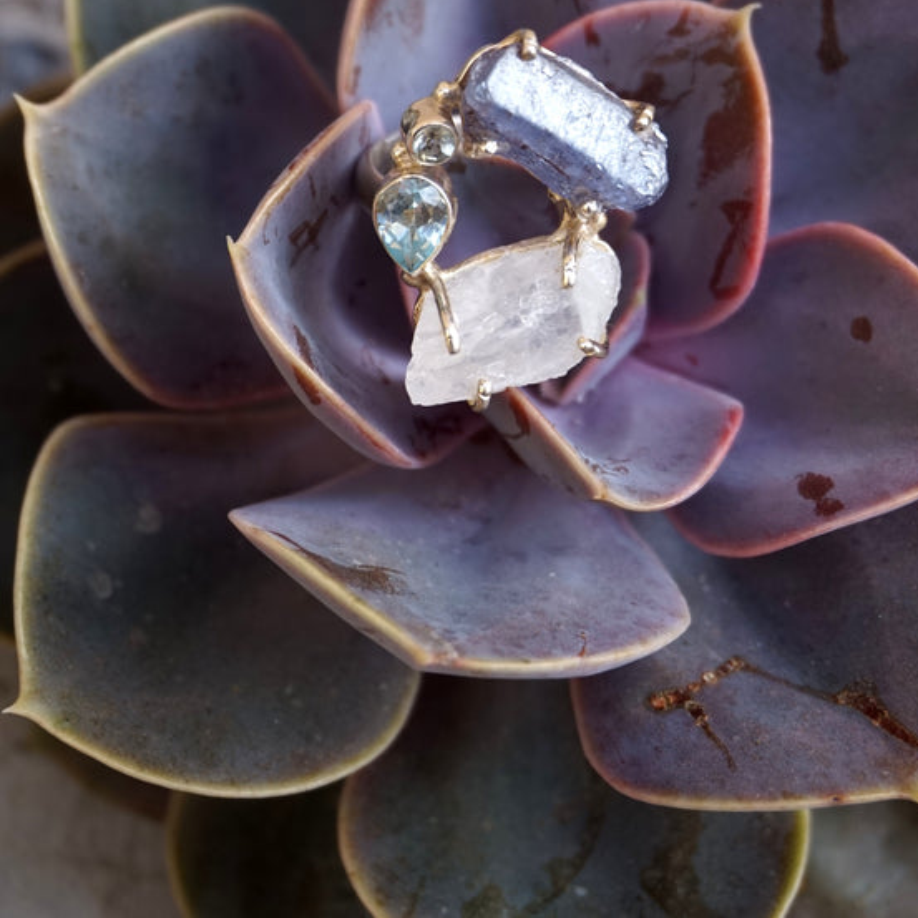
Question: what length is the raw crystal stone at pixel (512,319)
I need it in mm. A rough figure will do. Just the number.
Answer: 19

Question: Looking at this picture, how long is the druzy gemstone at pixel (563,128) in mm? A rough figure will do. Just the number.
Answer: 18

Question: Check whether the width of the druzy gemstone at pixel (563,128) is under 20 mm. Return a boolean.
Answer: true

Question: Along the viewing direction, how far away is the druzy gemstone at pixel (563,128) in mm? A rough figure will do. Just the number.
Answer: 164

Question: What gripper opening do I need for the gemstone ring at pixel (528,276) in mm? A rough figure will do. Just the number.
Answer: 20

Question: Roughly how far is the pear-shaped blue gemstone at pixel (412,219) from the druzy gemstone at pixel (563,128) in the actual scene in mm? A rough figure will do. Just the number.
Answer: 14

